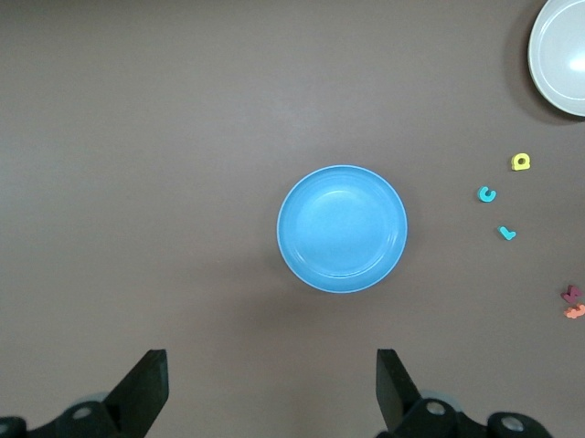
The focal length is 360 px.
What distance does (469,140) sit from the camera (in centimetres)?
54.3

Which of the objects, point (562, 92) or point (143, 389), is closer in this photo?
point (143, 389)

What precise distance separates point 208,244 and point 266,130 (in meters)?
0.200

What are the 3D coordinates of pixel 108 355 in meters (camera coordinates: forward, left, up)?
(0.592, 0.315, -0.224)

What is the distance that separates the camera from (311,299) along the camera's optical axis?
1.890 feet

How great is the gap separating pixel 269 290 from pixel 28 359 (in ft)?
1.398

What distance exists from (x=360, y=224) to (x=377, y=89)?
0.205 metres

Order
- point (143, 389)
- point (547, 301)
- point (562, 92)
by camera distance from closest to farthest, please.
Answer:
point (143, 389) → point (562, 92) → point (547, 301)

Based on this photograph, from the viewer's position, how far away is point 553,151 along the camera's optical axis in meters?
0.544

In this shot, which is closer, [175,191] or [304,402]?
[175,191]

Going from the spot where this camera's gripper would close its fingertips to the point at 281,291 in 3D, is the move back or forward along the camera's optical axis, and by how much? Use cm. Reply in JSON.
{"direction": "forward", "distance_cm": 41.0}

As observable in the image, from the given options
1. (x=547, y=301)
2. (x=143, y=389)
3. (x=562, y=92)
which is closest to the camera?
(x=143, y=389)

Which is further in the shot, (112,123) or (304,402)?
(304,402)

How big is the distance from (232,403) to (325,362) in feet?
0.576

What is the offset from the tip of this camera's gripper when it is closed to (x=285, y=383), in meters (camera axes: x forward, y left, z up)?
(0.431, 0.006, -0.209)

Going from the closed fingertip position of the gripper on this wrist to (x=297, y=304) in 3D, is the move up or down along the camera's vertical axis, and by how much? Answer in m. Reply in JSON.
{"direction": "down", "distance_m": 0.070}

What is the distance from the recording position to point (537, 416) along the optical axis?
1.965 ft

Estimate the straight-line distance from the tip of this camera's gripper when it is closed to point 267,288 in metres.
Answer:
0.414

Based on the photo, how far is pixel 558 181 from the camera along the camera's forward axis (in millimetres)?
549

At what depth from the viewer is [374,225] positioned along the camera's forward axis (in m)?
0.554

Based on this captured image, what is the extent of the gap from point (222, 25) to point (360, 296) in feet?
1.536

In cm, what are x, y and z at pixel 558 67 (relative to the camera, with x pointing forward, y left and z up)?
(52.2, -39.1, 23.1)

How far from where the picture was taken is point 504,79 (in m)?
0.530

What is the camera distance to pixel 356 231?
556mm

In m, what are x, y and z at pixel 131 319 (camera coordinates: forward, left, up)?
(0.583, 0.272, -0.161)

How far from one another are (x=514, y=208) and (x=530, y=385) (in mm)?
304

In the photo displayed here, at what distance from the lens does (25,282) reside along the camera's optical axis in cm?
57.7
